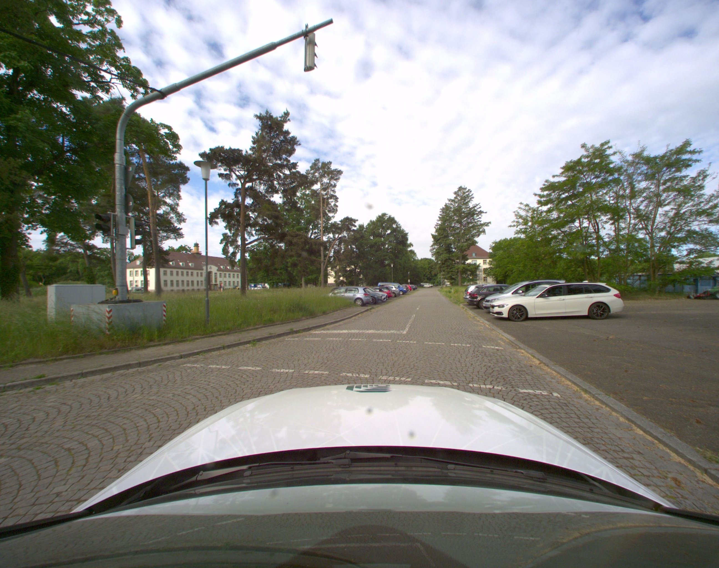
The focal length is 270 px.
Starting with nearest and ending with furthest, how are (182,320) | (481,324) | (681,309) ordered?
(182,320), (481,324), (681,309)

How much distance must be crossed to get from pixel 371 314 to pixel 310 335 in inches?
244

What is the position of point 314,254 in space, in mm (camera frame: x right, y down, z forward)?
(-4182, -2305, 22506)

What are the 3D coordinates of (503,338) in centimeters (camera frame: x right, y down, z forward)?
(421, 166, 813)

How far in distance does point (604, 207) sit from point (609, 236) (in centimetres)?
201

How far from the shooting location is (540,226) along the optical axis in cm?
1845

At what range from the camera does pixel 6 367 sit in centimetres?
527

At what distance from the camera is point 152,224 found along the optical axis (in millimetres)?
48381

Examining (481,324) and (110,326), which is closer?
(110,326)

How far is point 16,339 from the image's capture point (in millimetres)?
5958

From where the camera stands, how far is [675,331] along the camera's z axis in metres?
7.40

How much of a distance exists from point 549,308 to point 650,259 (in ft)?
45.5

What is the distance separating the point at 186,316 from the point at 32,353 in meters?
3.62

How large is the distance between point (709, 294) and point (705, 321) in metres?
13.5

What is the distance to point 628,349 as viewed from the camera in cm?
588

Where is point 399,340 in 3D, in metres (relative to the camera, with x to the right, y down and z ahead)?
(0.95, 1.59, 7.41)

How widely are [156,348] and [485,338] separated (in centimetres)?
897

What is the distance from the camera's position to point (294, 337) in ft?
28.1

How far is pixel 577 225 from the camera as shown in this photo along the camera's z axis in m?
19.2

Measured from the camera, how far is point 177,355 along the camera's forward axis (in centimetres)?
630

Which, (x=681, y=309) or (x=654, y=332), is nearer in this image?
(x=654, y=332)

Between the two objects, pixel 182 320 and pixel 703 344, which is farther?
pixel 182 320

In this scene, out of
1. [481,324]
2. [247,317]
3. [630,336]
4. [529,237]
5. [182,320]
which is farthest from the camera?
[529,237]
